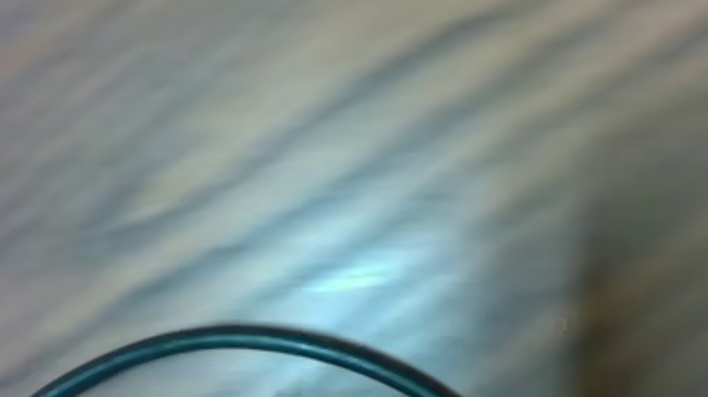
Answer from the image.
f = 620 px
Estimate, in the real 3D scene, the distance from pixel (237, 184) to pixel (638, 90).
A) 7 cm
B) 11 cm
A
So how far is pixel (596, 390) from pixel (678, 161)?
A) 8 cm
B) 4 cm
C) 2 cm
B
How much distance lies between pixel (27, 69) and pixel (289, 375), point to point?
A) 4 cm
B) 7 cm
B
Guess how far pixel (483, 378) is from the lens.
A) 10 cm
B) 5 cm
A
